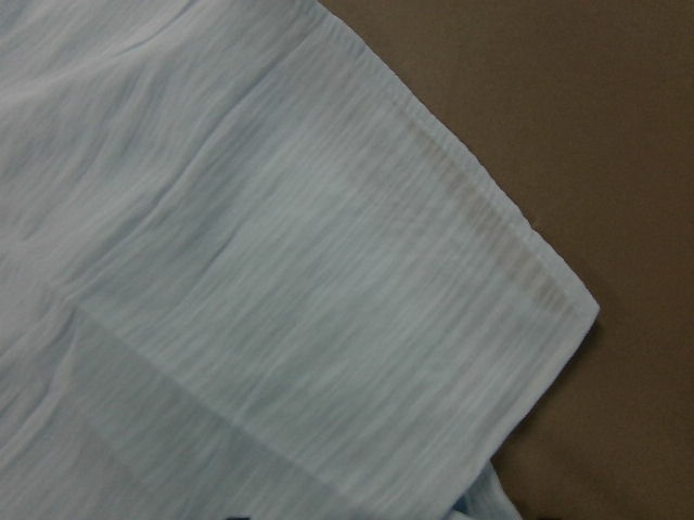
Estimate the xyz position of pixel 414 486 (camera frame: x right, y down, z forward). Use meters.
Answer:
(0.020, 0.070, 0.153)

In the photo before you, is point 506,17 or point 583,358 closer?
point 583,358

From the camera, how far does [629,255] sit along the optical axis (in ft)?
0.544

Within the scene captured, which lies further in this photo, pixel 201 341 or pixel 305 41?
pixel 305 41

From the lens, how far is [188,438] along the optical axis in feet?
0.553

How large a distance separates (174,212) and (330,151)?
0.067 meters

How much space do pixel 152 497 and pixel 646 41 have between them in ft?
0.793

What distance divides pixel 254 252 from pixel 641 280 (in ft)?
0.437

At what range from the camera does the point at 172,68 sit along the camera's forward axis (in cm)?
22.4

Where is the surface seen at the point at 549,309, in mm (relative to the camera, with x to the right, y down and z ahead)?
(65, 17, 163)

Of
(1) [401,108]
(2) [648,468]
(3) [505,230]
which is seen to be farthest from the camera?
(1) [401,108]

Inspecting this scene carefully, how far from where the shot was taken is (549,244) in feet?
0.563

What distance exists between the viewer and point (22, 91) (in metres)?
0.230

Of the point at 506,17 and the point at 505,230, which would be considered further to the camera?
the point at 506,17

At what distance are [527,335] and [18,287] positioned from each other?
19.3cm

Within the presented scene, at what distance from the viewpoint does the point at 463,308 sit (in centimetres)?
16.8

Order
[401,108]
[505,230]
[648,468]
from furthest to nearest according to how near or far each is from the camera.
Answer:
[401,108], [505,230], [648,468]

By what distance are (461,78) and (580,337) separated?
0.356ft

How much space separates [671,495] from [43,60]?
30.0 centimetres

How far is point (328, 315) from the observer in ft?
0.574

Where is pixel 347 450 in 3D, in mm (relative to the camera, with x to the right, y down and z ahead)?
(0, 61, 159)

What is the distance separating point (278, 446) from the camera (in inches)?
6.40

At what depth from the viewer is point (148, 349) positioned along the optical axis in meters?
0.182
